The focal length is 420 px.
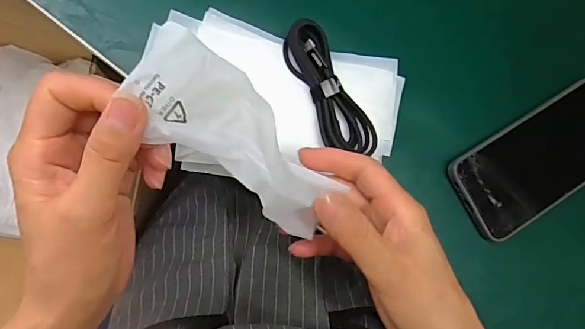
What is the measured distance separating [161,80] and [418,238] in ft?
0.510

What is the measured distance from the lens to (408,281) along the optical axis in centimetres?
21.8

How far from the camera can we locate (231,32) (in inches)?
13.20

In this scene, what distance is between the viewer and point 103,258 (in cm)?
19.5

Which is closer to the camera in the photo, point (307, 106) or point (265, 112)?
point (265, 112)

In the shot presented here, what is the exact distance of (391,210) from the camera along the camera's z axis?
0.799ft

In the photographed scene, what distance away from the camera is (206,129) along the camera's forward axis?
20.0cm

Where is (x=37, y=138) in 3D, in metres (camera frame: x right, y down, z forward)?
(-0.114, -0.012, 0.189)

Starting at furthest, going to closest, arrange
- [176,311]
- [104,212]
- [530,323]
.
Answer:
[530,323], [176,311], [104,212]

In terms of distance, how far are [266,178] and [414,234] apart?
9.0 centimetres

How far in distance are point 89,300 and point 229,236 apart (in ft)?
0.697

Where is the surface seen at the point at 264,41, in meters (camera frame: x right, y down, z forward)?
(-0.023, -0.100, 0.345)

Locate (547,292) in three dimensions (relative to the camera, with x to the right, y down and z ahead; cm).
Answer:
(49.3, 24.7, 82.1)

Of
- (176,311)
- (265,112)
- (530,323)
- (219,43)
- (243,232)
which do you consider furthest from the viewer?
(530,323)

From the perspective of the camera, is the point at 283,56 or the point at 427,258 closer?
the point at 427,258

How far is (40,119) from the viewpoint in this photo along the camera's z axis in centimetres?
18.9

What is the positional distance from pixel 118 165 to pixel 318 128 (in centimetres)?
18.0

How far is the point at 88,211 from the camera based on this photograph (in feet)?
0.599

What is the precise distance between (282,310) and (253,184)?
173mm

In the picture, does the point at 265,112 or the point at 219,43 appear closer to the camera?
the point at 265,112

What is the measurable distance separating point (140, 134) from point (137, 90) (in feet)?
0.064

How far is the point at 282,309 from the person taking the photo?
34.8 cm

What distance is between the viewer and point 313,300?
352mm
